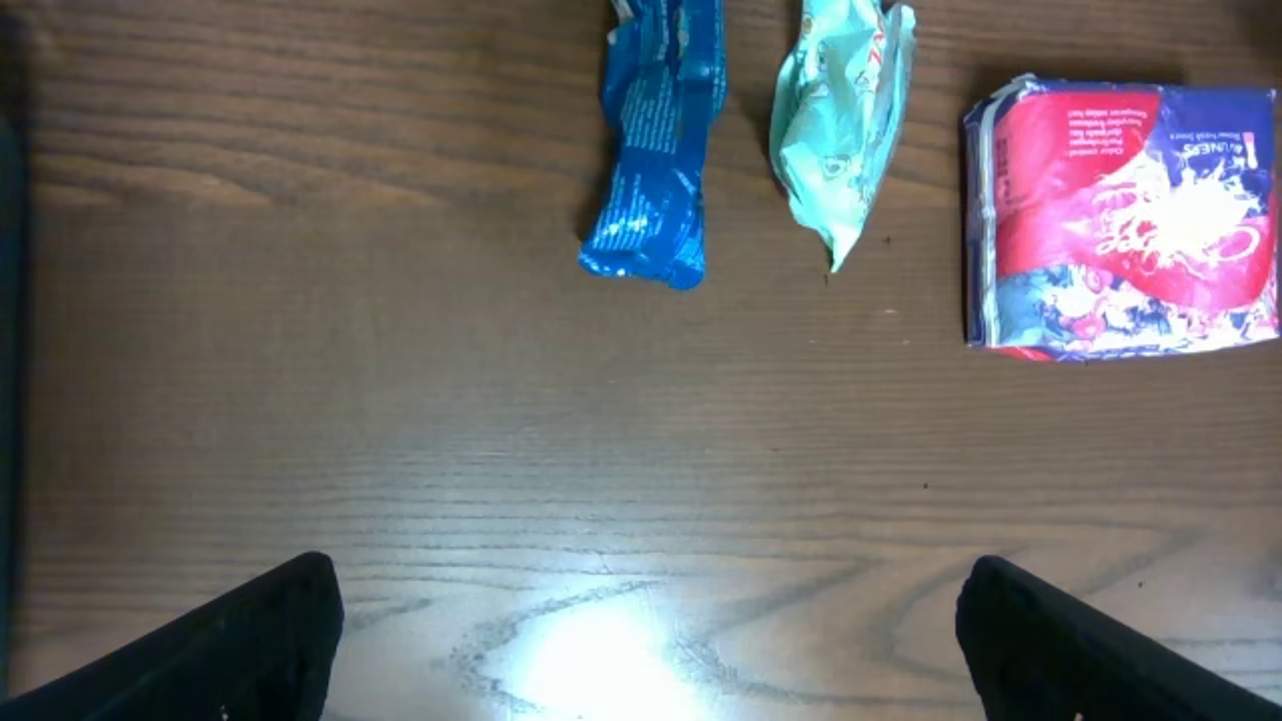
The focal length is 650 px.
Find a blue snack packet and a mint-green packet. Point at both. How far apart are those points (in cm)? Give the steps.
Blue snack packet: at (666, 59), depth ≈ 27.6 cm
Mint-green packet: at (848, 67), depth ≈ 27.8 cm
Difference in the image plane ≈ 7.8 cm
Depth difference = 27.8 - 27.6 = 0.2 cm
Distance = √(difference in the image plane² + depth difference²) = √(7.8² + 0.2²) = 7.8 cm
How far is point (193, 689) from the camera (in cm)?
6.8
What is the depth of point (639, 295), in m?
0.307
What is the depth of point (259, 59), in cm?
27.6
